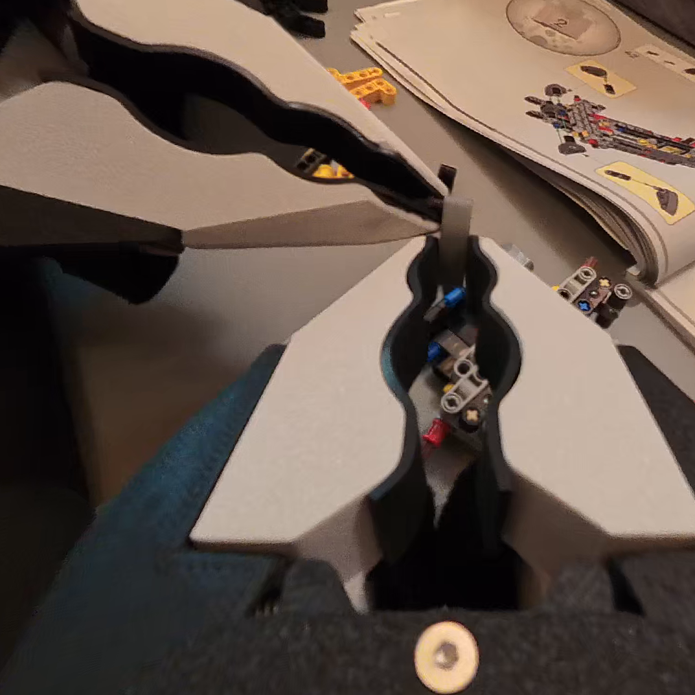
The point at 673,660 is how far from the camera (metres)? 0.047 m
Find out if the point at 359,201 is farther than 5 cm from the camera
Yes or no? yes
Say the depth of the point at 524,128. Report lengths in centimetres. 26.1 cm
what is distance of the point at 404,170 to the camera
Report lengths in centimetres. 13.4 cm
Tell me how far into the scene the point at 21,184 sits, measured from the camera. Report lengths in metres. 0.120 m
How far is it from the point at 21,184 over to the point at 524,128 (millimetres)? 232 mm
